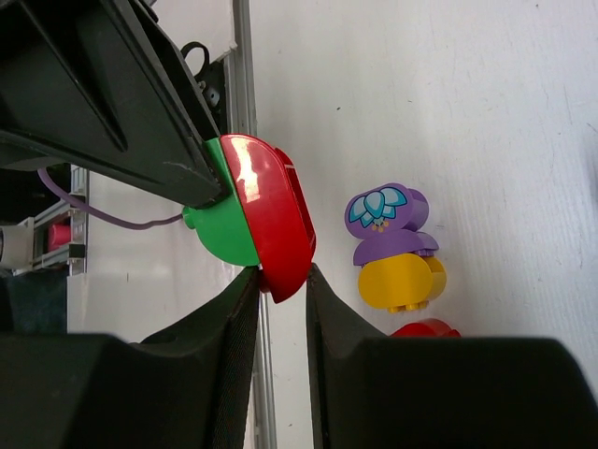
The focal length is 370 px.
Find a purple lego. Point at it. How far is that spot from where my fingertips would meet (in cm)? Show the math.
Where the fingertips would meet: at (283, 270), depth ~ 14.9 cm
Purple lego: at (391, 208), depth ~ 29.1 cm
Forward = object depth - fingertip depth = 29.1 - 14.9 = 14.2 cm
Right of the fingertips ~ 7.9 cm
Down from the fingertips ~ -3.4 cm
Straight-line distance = sqrt(forward**2 + right**2 + down**2) = sqrt(14.2**2 + 7.9**2 + (-3.4)**2) = 16.6 cm
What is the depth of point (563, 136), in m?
0.246
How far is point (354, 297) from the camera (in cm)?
34.2
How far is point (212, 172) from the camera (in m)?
0.122
